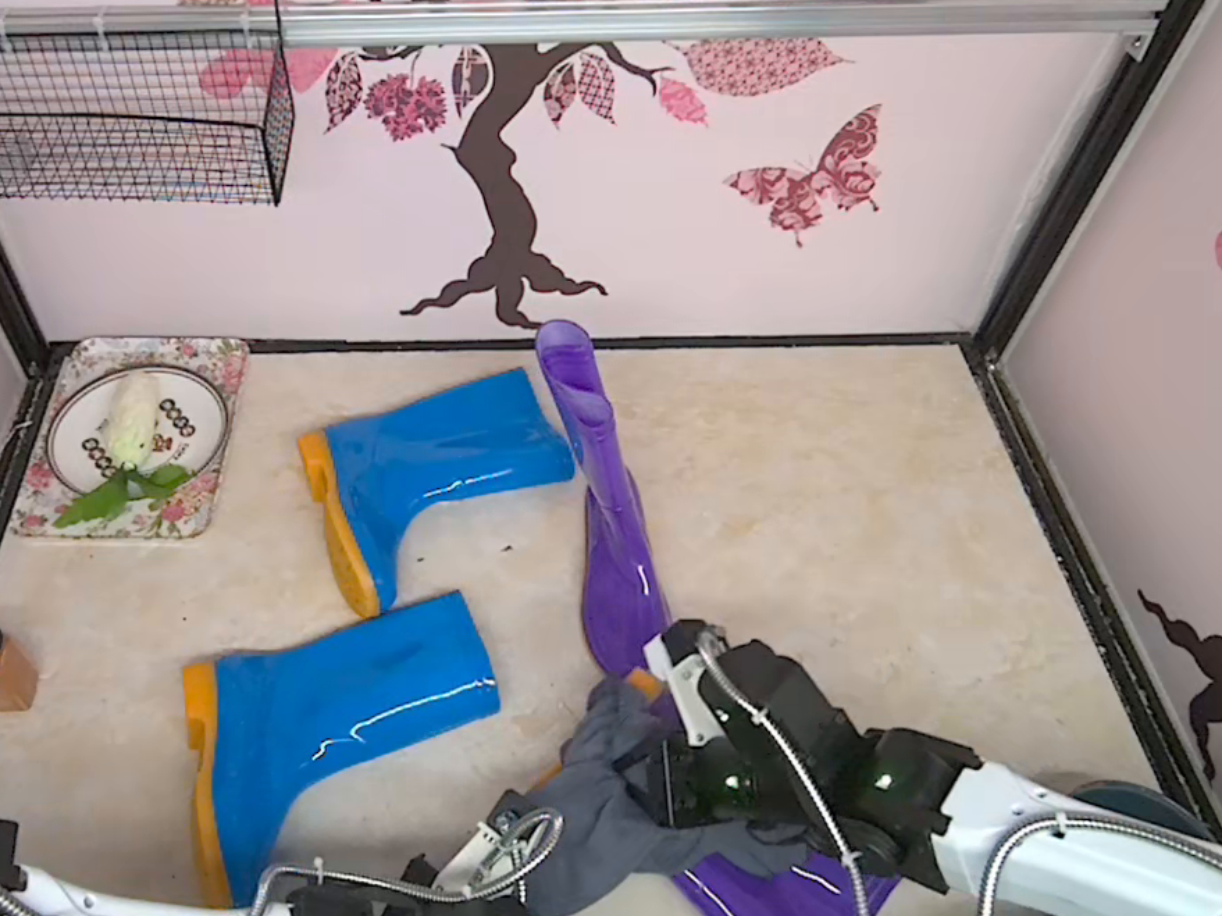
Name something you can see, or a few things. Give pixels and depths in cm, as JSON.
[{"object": "white flower with leaves", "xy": [132, 406], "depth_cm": 110.8}, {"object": "patterned plate", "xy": [191, 423], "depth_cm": 114.5}, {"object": "floral tray", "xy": [50, 496], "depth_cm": 108.6}]
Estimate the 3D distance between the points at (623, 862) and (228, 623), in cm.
44.6
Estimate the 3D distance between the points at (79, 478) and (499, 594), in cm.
46.6
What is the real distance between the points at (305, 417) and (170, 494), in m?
0.18
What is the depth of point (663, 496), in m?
1.09
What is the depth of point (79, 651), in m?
0.98
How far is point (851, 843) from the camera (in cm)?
59.1
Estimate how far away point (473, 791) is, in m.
0.89
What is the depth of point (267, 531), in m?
1.06
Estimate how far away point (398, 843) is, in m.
0.86
